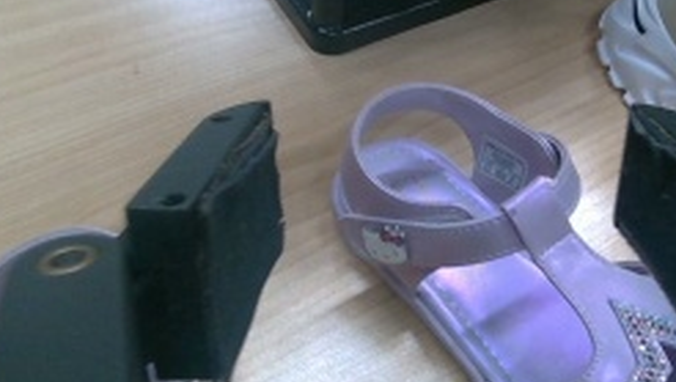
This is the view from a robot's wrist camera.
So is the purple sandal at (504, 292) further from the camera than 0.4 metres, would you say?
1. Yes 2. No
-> 2. No
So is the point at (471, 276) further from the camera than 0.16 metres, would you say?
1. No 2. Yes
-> 2. Yes
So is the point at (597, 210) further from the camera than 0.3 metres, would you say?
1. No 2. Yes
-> 1. No
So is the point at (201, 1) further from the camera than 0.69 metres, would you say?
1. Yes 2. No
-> 2. No
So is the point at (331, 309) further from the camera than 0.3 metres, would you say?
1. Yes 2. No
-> 2. No
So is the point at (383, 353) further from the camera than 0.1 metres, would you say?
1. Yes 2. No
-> 1. Yes
